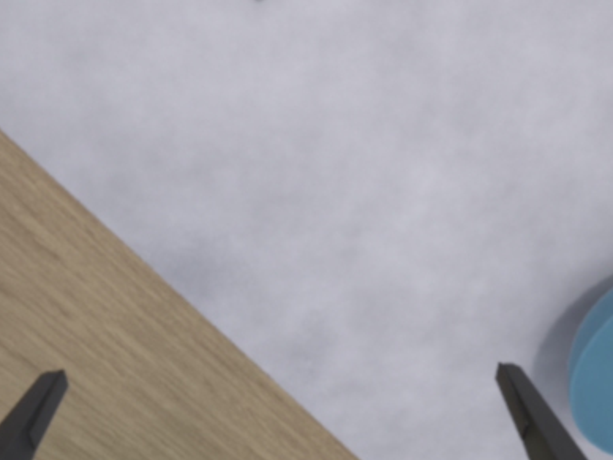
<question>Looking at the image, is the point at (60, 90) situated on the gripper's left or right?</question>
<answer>Left.</answer>
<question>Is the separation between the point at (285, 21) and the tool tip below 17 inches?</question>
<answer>Yes.</answer>
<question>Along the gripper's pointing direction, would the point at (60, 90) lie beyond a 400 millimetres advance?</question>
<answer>No.</answer>
